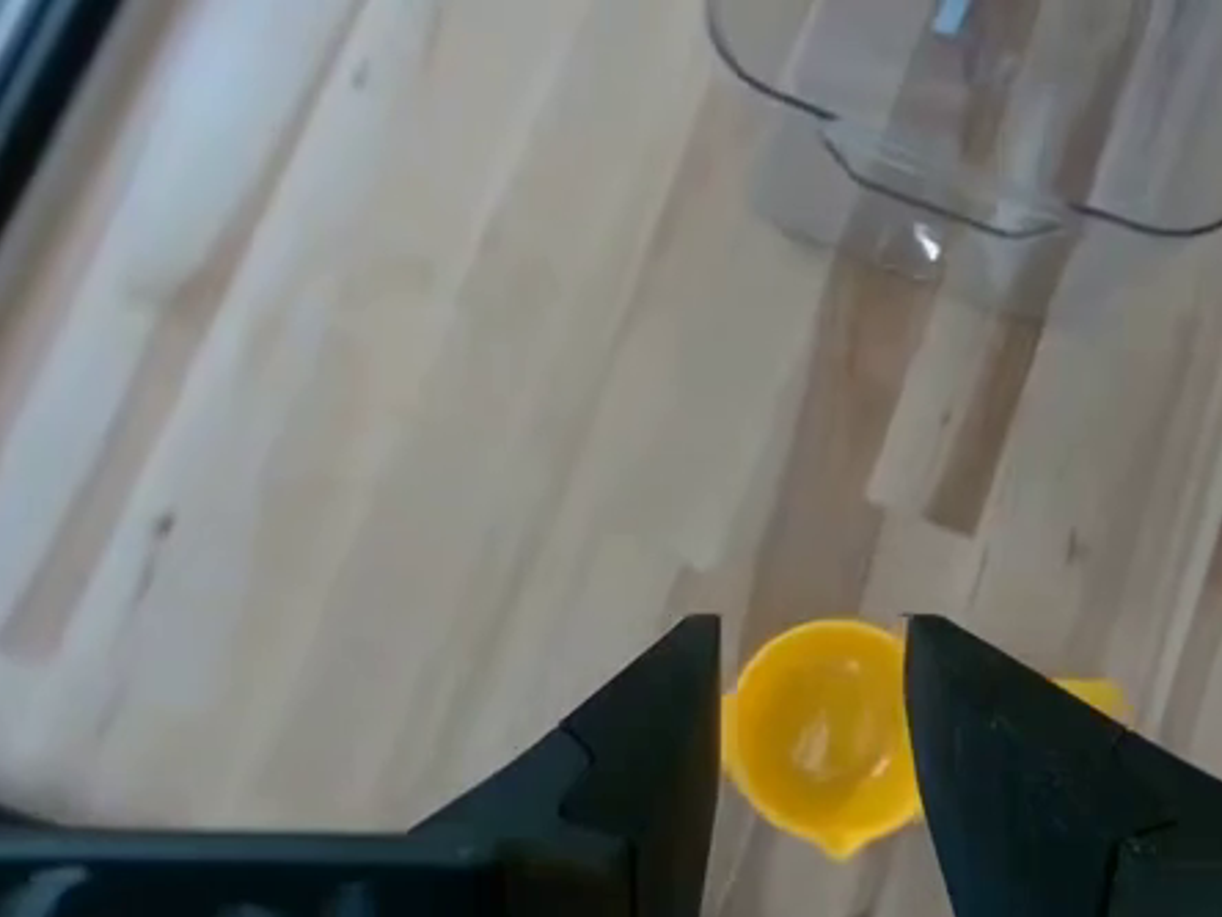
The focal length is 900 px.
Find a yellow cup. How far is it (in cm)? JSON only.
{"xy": [821, 728], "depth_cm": 32.2}
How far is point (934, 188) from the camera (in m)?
0.360
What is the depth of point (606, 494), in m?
0.344
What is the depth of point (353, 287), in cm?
35.5
